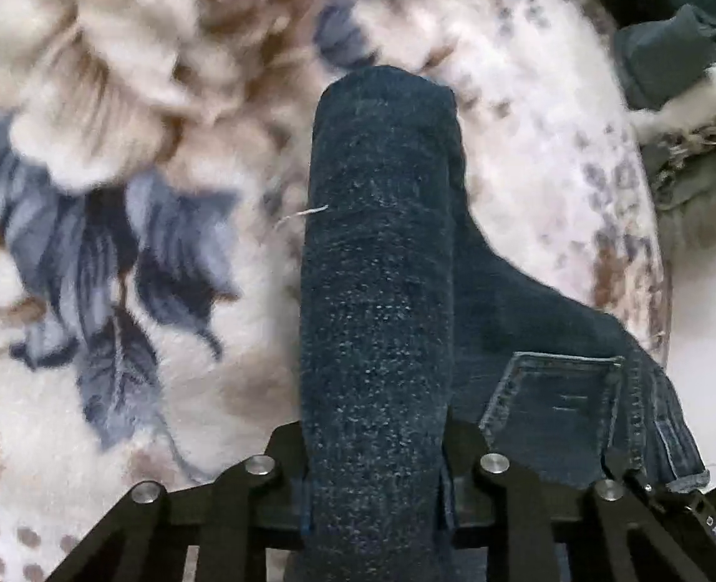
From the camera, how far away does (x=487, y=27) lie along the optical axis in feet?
0.778

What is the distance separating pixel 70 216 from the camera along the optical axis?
105 millimetres

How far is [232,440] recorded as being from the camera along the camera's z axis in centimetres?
14.0

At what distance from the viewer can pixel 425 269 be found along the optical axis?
0.097 metres

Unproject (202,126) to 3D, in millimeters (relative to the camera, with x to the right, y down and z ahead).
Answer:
(-62, -64, 132)

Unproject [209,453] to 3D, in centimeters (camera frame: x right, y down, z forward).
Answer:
(-6.0, 6.5, 13.5)

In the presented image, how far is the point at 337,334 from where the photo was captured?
0.092 m

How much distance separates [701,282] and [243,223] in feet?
2.764

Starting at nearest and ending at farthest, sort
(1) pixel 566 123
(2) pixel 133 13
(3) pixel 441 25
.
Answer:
(2) pixel 133 13 < (3) pixel 441 25 < (1) pixel 566 123

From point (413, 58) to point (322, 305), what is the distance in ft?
0.552

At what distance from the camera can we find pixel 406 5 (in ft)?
0.611

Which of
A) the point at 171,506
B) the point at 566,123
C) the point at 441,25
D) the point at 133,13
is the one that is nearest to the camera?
the point at 171,506

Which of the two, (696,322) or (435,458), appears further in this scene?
(696,322)

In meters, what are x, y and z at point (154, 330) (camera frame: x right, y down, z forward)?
(-0.075, 0.014, 0.127)

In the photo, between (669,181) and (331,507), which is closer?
(331,507)

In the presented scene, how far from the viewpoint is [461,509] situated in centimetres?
7.0

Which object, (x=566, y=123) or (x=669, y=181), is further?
(x=669, y=181)

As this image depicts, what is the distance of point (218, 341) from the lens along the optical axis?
0.458 ft

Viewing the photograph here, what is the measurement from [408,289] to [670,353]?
2.612 ft

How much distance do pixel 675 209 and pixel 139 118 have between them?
71.2 centimetres

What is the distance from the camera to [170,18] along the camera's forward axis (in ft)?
0.377

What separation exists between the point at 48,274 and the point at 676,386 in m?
0.894

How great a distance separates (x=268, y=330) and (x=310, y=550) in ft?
0.302
